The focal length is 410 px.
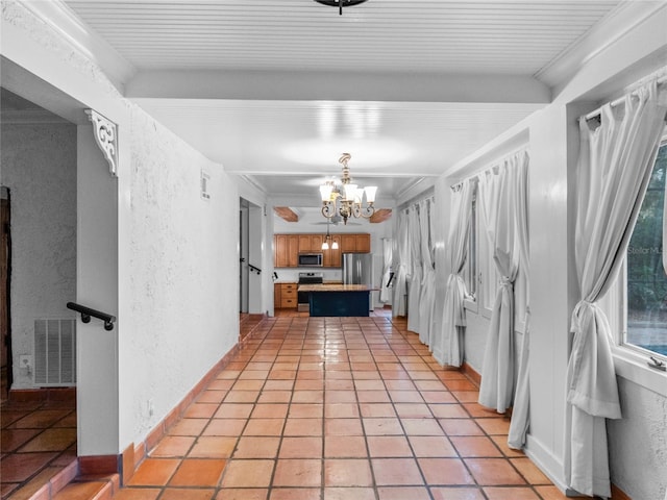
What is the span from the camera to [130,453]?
2.39 metres

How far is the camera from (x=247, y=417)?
10.6 feet

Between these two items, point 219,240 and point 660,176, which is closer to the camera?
point 660,176

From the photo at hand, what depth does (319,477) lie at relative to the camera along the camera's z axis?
238 centimetres

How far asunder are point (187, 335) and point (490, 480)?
2.45 m

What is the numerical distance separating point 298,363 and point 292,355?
34 cm

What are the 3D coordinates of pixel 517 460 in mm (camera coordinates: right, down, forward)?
(1165, 1336, 2598)

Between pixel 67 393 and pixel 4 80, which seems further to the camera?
pixel 67 393

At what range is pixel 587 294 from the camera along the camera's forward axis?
213 cm

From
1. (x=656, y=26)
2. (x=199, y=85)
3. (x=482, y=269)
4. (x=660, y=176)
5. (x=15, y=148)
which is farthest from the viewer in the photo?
(x=482, y=269)

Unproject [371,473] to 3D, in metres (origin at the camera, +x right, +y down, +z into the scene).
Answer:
(0.23, 1.32, 2.43)

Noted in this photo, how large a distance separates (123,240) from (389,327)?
530 centimetres

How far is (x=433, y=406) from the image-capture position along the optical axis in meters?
3.45

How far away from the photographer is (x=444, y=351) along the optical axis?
14.9 feet

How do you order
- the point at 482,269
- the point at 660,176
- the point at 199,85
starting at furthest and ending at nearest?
1. the point at 482,269
2. the point at 199,85
3. the point at 660,176

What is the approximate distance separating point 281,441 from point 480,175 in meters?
2.77

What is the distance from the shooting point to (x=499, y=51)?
2111 mm

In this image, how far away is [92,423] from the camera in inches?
88.3

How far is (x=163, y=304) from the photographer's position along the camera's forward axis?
114 inches

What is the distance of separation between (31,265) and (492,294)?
12.7 ft

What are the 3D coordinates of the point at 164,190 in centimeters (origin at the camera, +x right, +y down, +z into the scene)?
(-122, -43, 295)

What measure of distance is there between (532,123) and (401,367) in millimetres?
2925

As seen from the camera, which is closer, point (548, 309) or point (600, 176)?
point (600, 176)
